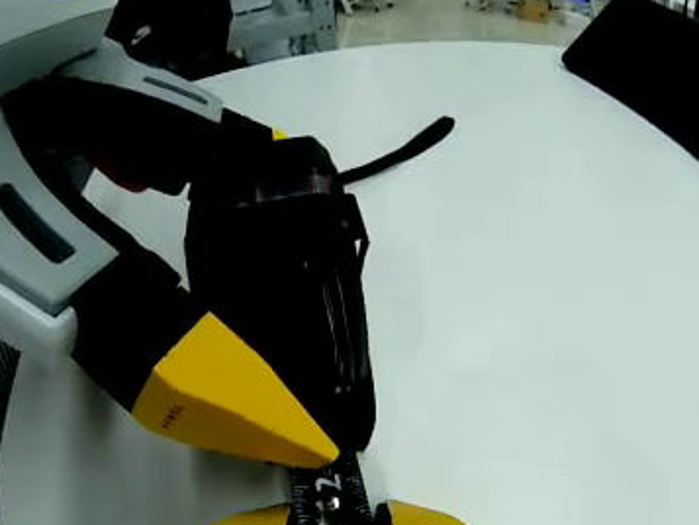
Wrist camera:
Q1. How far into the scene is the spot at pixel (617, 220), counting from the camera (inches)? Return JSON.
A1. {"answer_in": 8.2}

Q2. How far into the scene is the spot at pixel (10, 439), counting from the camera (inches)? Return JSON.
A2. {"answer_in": 5.5}

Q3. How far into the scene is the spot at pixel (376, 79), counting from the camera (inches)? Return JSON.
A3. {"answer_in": 14.3}

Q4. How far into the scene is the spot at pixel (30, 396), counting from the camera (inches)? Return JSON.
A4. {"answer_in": 6.2}

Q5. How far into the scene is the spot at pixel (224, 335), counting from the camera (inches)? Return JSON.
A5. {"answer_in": 3.5}

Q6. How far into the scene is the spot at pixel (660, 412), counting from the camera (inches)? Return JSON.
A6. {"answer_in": 5.1}

